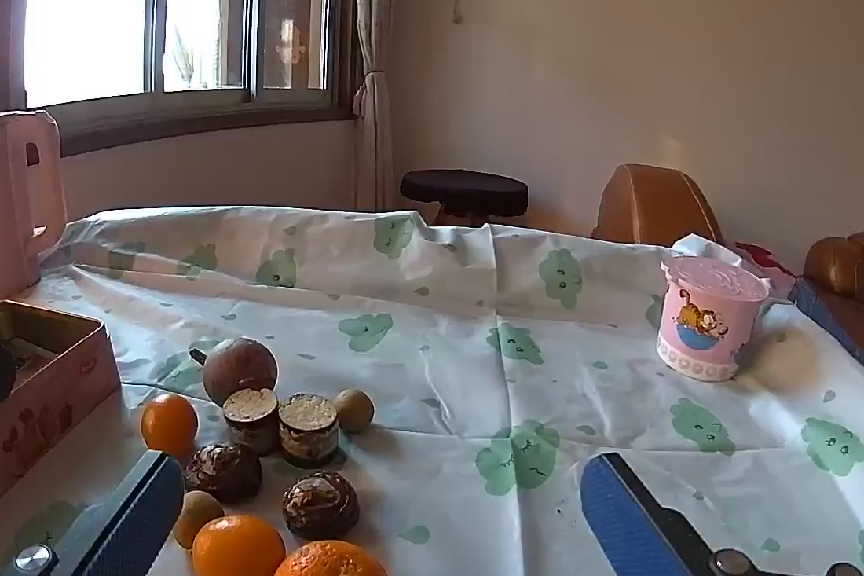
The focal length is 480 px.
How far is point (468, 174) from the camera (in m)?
2.323
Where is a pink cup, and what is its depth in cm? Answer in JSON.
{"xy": [712, 302], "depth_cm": 31.9}
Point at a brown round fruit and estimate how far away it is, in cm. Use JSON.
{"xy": [241, 362], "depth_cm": 27.8}
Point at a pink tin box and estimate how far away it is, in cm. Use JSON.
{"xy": [67, 369], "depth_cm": 25.8}
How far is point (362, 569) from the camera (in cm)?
16.2
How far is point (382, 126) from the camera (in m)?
2.335
